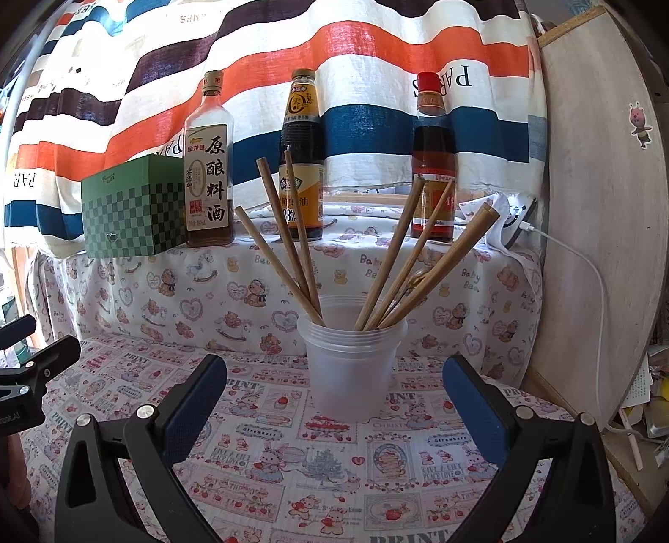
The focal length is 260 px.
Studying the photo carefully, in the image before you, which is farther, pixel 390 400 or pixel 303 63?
pixel 303 63

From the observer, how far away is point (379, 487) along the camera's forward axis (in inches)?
5.62

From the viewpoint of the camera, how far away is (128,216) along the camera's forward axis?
26.2 cm

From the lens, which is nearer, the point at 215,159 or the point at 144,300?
the point at 215,159

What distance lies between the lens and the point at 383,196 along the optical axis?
1.422 feet

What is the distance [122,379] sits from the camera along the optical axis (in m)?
0.231

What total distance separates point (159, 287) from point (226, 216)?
14.1 cm

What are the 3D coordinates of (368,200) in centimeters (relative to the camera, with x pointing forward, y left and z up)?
(42.8, -5.8, 12.1)

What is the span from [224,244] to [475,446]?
0.366 metres

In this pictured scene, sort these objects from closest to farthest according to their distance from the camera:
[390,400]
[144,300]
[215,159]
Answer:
[390,400]
[215,159]
[144,300]

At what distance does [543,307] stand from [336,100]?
1.289 feet

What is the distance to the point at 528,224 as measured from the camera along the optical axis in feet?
0.923

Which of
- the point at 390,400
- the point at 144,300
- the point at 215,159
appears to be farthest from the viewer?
the point at 144,300

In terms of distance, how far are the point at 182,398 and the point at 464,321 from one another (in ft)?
1.111

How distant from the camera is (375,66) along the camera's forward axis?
260 mm

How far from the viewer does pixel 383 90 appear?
10.86 inches

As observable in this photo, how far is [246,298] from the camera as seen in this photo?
317mm

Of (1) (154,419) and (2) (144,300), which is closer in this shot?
(1) (154,419)

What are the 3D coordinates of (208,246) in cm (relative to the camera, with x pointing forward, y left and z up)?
(31.7, 16.8, 3.5)

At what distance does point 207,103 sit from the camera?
10.89 inches

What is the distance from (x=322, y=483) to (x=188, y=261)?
295mm

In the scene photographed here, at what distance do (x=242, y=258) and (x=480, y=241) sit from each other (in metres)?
0.338

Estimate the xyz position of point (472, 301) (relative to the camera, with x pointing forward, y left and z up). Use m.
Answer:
(0.305, -0.181, -0.038)
